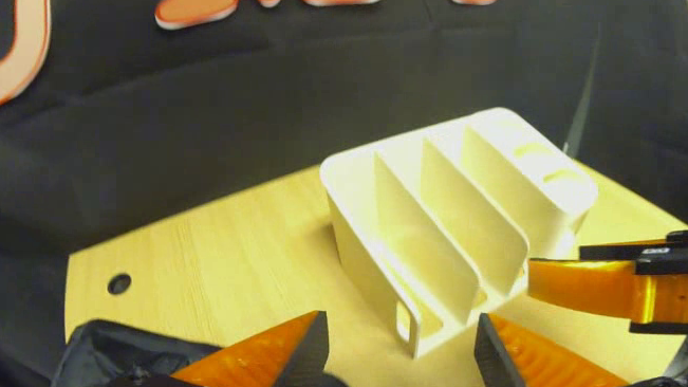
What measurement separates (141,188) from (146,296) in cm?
22.9

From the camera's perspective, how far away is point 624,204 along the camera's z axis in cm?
54.3

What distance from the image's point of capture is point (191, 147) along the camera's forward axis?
574mm

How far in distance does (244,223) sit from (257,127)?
0.205m

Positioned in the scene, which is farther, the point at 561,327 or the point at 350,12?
the point at 350,12

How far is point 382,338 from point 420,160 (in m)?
0.290

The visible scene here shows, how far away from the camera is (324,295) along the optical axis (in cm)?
47.7

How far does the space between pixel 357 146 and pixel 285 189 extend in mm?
190

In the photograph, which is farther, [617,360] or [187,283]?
[187,283]

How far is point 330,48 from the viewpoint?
54.6 centimetres

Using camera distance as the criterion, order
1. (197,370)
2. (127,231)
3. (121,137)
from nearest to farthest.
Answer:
(197,370), (121,137), (127,231)

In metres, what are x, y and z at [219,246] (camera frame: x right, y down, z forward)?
(-0.229, 0.108, 0.580)

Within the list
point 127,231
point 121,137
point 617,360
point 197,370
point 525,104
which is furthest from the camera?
point 525,104

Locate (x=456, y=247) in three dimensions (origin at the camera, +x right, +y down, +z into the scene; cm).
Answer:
(11.6, 6.6, 33.5)

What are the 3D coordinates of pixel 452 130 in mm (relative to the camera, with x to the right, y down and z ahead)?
(160, -107, 475)

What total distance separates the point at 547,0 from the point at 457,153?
0.479 metres

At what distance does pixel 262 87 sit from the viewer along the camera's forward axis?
0.553 metres

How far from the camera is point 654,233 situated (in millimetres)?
461

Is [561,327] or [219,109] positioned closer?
[561,327]

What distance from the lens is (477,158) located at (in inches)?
18.22

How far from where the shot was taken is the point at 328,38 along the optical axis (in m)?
0.529

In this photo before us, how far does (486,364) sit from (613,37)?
89.4cm

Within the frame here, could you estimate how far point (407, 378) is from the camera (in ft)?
1.164
